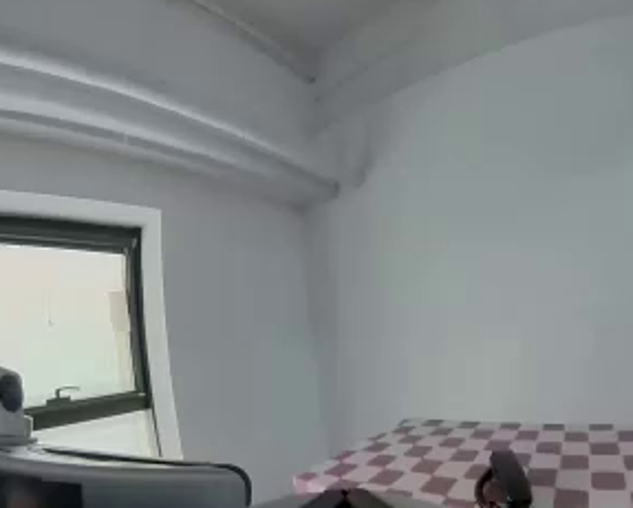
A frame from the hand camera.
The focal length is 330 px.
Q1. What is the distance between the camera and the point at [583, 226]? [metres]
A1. about 1.246 m

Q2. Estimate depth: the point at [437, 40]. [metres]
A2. about 1.927 m

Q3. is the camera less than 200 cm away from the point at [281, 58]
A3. no

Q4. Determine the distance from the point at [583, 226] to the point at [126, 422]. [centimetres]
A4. about 238.8 cm

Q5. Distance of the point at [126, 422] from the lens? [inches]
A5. about 57.0 in

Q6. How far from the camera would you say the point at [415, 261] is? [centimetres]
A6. about 177.1 cm

